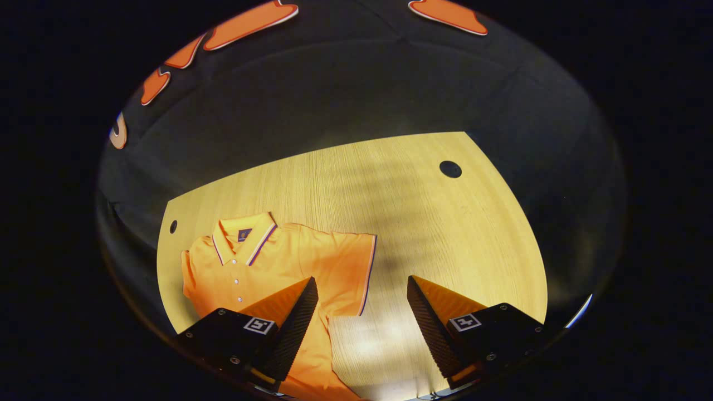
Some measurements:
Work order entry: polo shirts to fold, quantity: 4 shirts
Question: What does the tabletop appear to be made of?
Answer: It appears to be made of light-coloured wood or a wood-look laminate.

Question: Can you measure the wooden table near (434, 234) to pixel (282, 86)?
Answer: ~39 cm

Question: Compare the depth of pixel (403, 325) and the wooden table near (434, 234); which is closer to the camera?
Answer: Pixel (403, 325)

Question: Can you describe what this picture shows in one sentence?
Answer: A fisheye view past two dark gripper fingers shows an orange polo shirt lying on a light wood-grain table, with a black backdrop bearing orange shapes behind it.

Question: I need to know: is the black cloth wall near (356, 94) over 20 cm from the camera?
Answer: Yes

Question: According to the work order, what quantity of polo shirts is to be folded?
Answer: The work order lists 4 shirts to be folded.

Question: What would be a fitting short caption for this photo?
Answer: Gripper above an orange polo shirt

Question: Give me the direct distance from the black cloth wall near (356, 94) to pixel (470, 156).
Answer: ~31 cm

